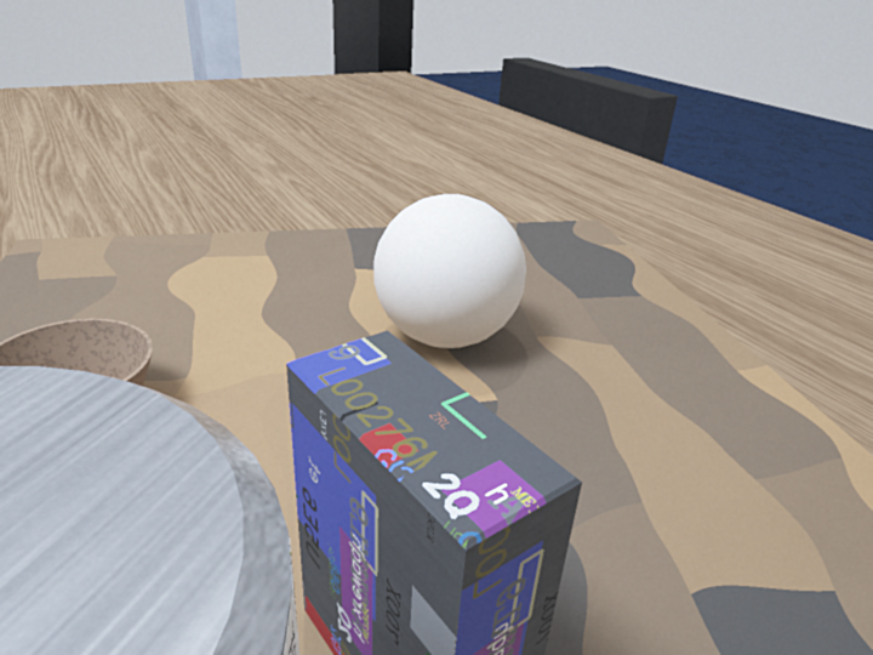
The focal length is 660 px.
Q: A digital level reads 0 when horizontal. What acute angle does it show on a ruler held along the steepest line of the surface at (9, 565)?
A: 0 deg
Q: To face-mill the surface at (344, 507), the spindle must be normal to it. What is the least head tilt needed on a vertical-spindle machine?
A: 90 deg
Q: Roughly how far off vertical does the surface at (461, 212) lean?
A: 71 deg
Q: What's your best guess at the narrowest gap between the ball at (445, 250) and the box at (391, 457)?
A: 101 mm
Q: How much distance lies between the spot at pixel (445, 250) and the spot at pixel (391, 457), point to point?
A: 154 mm
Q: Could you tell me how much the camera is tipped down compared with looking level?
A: 30 deg
